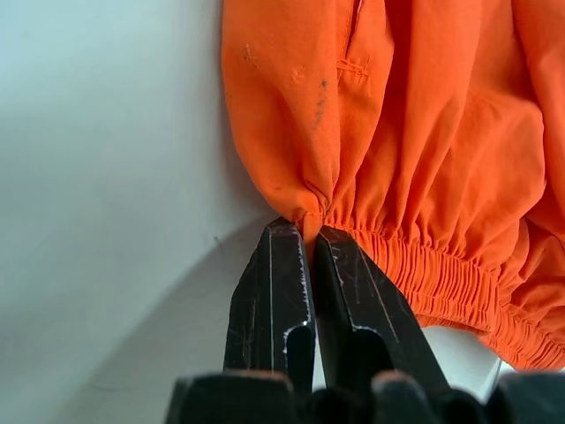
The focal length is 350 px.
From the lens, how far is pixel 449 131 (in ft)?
0.340

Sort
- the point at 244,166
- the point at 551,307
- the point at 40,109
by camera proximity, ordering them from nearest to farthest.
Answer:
the point at 40,109 < the point at 244,166 < the point at 551,307

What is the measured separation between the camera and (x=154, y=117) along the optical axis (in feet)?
0.273

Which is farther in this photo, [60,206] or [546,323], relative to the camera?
[546,323]

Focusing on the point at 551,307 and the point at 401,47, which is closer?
the point at 401,47

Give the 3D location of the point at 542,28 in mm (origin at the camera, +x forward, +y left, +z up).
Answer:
(119, -91, 63)

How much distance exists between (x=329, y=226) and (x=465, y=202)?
0.191 feet

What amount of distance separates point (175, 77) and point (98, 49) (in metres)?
0.017

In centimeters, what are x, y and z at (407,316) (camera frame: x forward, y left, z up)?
(6.5, -2.4, -2.0)

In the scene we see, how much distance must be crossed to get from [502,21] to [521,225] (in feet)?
0.247

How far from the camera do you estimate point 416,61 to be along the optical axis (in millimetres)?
95

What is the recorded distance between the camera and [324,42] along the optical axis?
0.258ft

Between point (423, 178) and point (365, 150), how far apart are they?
0.95 inches

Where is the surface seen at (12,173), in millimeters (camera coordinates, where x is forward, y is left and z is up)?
(70, 55, 8)

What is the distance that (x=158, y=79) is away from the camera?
0.270 ft

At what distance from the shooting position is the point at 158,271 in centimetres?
9.0

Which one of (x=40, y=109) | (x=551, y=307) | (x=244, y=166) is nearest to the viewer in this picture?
(x=40, y=109)

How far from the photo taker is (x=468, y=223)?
0.382 feet

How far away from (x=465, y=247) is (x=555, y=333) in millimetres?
80

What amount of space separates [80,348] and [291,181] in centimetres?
6.6

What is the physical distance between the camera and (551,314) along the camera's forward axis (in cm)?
15.1

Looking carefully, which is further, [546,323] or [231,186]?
[546,323]

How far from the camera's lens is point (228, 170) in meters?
0.102
